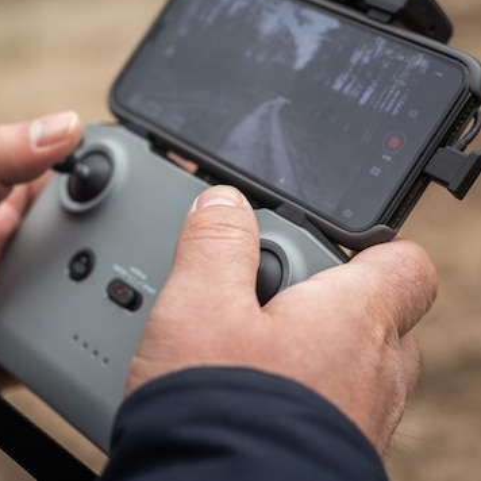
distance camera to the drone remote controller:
52.3 centimetres
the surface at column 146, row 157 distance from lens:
53.5 centimetres
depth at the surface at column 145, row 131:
54.4 centimetres
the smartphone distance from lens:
51.0 centimetres
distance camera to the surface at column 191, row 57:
54.2 centimetres
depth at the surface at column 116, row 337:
51.0 centimetres
